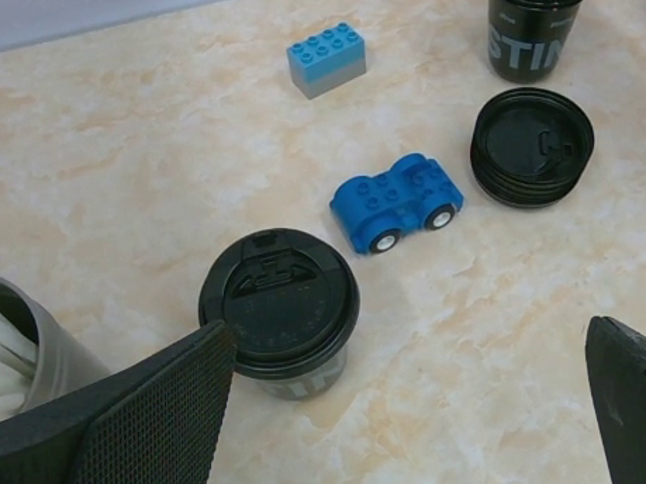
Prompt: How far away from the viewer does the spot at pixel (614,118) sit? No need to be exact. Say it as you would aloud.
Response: Fifty-two centimetres.

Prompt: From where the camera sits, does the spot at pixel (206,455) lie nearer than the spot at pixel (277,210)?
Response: Yes.

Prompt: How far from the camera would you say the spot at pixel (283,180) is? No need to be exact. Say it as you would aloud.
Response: Fifty-two centimetres.

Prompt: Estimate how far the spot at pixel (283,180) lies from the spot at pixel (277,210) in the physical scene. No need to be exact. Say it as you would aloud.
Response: Three centimetres.

